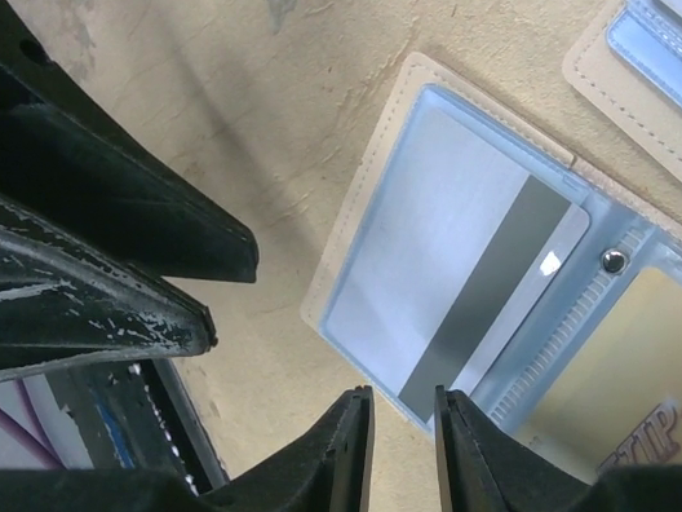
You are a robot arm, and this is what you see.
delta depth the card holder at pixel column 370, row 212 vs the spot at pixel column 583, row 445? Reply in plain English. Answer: The extra depth of the card holder at pixel column 370, row 212 over the spot at pixel column 583, row 445 is 3.7 cm.
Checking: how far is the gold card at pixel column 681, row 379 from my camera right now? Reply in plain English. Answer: From where the picture was taken, the gold card at pixel column 681, row 379 is about 12.7 cm away.
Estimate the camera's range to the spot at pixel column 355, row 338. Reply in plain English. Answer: The estimated depth of the spot at pixel column 355, row 338 from the camera is 19.5 cm.
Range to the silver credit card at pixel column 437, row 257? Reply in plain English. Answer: The estimated depth of the silver credit card at pixel column 437, row 257 from the camera is 16.4 cm.
